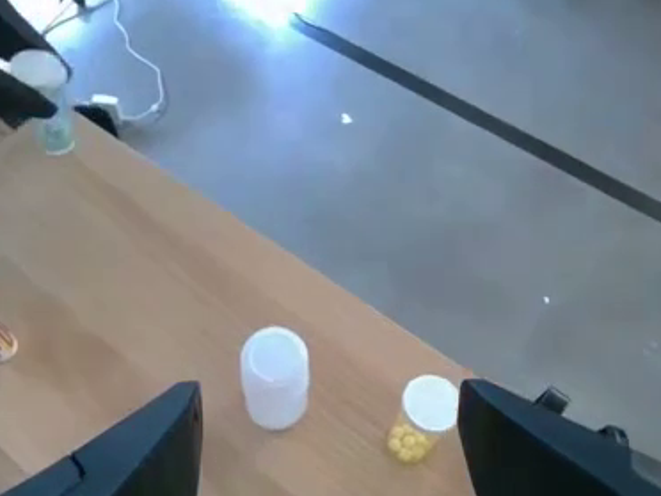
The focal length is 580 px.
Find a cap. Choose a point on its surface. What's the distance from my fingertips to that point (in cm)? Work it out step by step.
Where the fingertips would meet: at (341, 404), depth ≈ 10.9 cm
Cap: at (429, 400), depth ≈ 25.8 cm
Ahead = object depth - fingertip depth = 25.8 - 10.9 = 14.9 cm
Right of the fingertips ≈ 5.3 cm
Down from the fingertips ≈ 2.4 cm
Straight-line distance = sqrt(ahead^2 + right^2 + down^2) = sqrt(14.9^2 + 5.3^2 + 2.4^2) = 16.0 cm
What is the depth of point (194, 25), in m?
2.07
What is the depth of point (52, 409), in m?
0.32
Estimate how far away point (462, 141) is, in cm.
179.6
